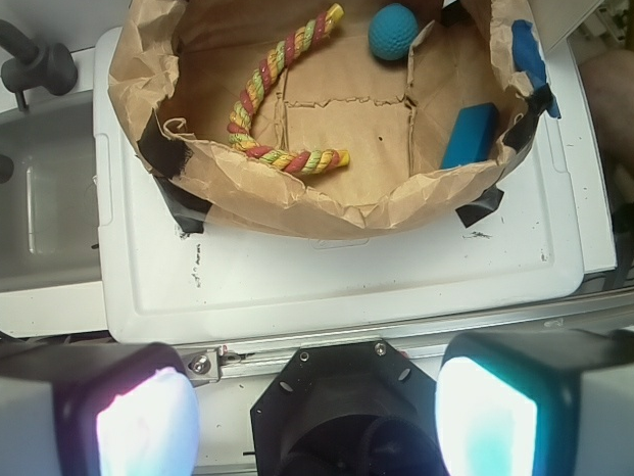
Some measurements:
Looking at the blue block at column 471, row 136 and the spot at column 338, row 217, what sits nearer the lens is the spot at column 338, row 217.
